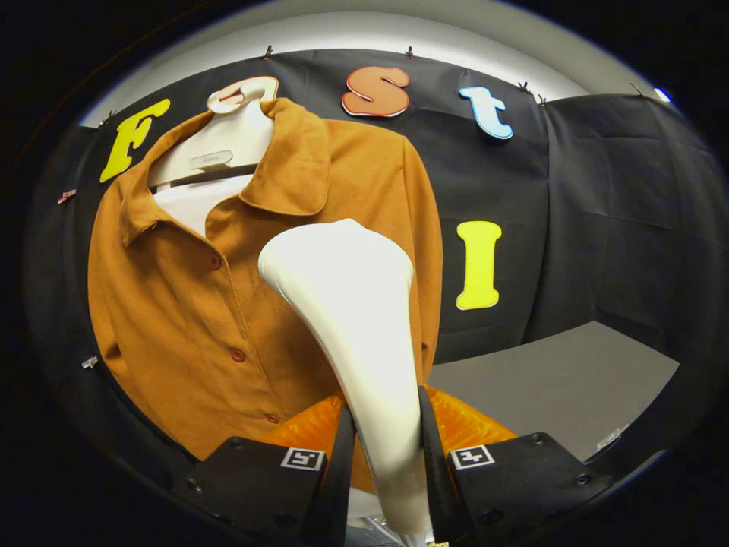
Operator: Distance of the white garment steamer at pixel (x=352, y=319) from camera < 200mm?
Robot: yep
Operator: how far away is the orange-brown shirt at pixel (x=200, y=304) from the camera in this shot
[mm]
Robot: approximately 183mm
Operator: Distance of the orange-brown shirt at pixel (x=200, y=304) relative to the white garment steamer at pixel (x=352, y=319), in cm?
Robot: approximately 15.5cm
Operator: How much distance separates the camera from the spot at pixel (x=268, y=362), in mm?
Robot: approximately 203mm
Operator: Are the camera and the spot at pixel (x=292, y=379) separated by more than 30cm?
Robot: nope
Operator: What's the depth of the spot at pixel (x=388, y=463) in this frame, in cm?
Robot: approximately 8.8cm
